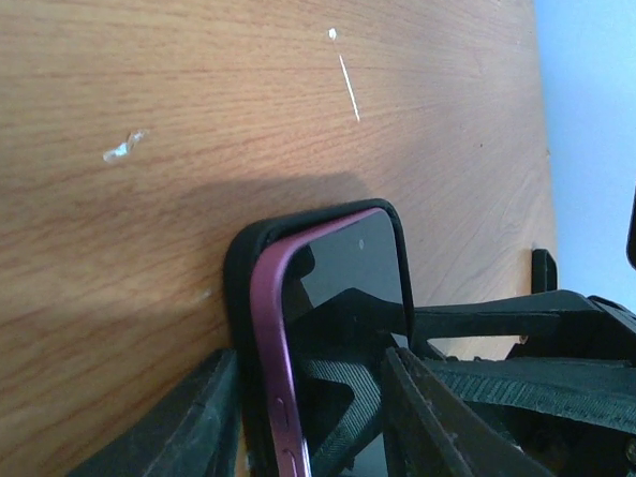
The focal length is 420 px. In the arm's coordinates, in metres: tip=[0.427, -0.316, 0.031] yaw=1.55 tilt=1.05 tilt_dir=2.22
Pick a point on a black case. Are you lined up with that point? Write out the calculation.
Black case: pixel (248, 246)
Where the gripper would land if lowered straight down: (311, 374)
Gap right in the image ≈ -0.011 m
Gap up in the image ≈ 0.029 m
Image right, in the arm's axes = (cos(yaw), sin(yaw)) = (cos(1.55), sin(1.55)) = (0.021, 1.000)
Image up, in the arm's axes = (-sin(yaw), cos(yaw)) = (-1.000, 0.021)
Move = gap right · image right + gap up · image up = -0.011 · (0.021, 1.000) + 0.029 · (-1.000, 0.021) = (-0.029, -0.010) m
New position = tip + move = (0.427, -0.316) + (-0.029, -0.010) = (0.398, -0.326) m
Distance to move = √((-0.029)² + (-0.010)²) = 0.031 m
Lined up (within 0.02 m)? 0.031 ≥ 0.02, so no
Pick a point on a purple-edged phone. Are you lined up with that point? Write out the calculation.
Purple-edged phone: pixel (326, 306)
Where the gripper would land if lowered straight down: (311, 374)
Gap right in the image ≈ 0.006 m
Gap up in the image ≈ 0.015 m
Image right, in the arm's axes = (cos(yaw), sin(yaw)) = (cos(1.55), sin(1.55)) = (0.021, 1.000)
Image up, in the arm's axes = (-sin(yaw), cos(yaw)) = (-1.000, 0.021)
Move = gap right · image right + gap up · image up = 0.006 · (0.021, 1.000) + 0.015 · (-1.000, 0.021) = (-0.015, 0.006) m
New position = tip + move = (0.427, -0.316) + (-0.015, 0.006) = (0.412, -0.310) m
Distance to move = √((-0.015)² + 0.006²) = 0.016 m
Lined up (within 0.02 m)? 0.016 < 0.02, so yes
